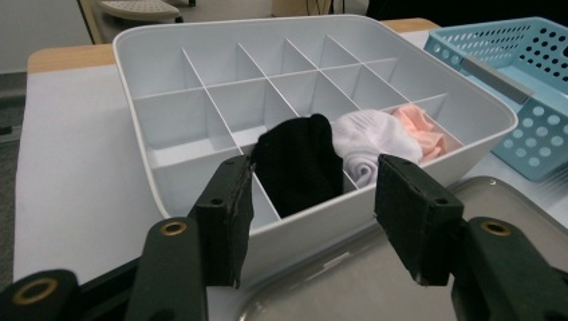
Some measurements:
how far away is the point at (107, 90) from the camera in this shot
32.4 cm

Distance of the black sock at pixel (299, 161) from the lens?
19.9 cm

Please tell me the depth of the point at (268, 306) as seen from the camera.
19.0 cm

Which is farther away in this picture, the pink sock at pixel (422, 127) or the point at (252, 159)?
The pink sock at pixel (422, 127)

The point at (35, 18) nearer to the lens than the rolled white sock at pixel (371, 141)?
No

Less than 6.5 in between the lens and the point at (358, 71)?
No

